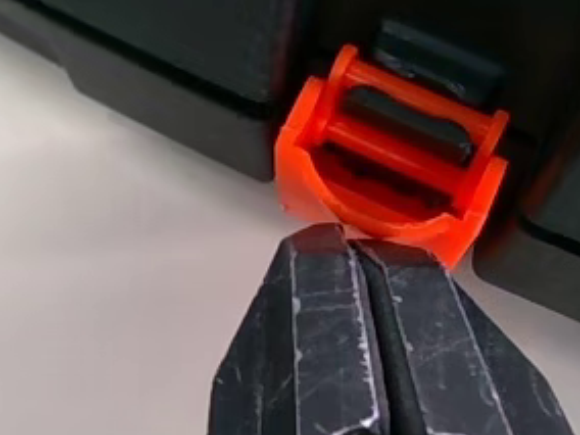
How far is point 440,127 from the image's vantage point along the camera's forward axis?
0.096 m

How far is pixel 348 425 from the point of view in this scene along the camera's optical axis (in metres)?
0.061

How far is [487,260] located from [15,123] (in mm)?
84

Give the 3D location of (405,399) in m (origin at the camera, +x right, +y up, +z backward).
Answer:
(0.009, -0.014, -0.064)

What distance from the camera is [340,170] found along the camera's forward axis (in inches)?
4.05

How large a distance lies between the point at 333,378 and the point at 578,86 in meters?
0.044

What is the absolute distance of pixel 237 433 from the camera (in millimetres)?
64

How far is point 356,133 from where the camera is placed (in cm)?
9.8

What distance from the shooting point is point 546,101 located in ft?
0.311

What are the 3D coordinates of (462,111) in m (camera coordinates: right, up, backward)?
(0.021, 0.013, -0.096)

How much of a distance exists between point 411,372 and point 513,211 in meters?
0.046

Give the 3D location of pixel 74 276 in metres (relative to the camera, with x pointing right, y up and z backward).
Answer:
(-0.034, -0.009, -0.130)

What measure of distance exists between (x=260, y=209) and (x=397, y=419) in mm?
74

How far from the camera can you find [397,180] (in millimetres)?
100

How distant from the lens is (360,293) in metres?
0.081

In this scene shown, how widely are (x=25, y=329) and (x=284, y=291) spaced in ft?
0.202

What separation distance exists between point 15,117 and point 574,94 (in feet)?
0.317

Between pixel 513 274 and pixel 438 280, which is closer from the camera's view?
pixel 438 280

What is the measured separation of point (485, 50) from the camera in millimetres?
93
